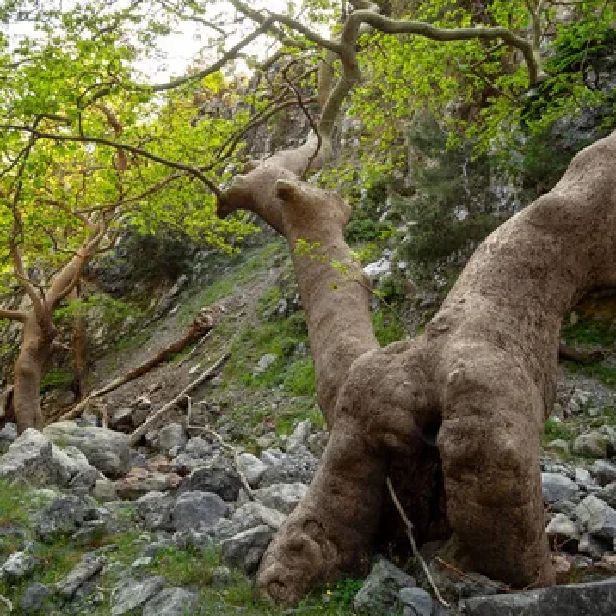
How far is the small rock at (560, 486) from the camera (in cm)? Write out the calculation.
Edges: (542, 488), (579, 489)
Actual size ≈ 33.5 cm
Size in the image = sqrt((579 - 542)^2 + (489 - 488)^2) = 37 px
Focal length ≈ 560 px
Depth = focal length * actual size / size in the image = 560 * 33.5 / 37 = 507.0 cm
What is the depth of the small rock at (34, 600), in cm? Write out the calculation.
Edges: (34, 582), (34, 614)
Actual size ≈ 19.9 cm
Size in the image = 614 - 582 = 32 px
Depth = focal length * actual size / size in the image = 560 * 19.9 / 32 = 348.2 cm
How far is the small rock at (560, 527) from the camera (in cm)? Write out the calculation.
Edges: (545, 529), (578, 529)
Actual size ≈ 25.0 cm
Size in the image = 578 - 545 = 33 px
Depth = focal length * actual size / size in the image = 560 * 25.0 / 33 = 424.2 cm
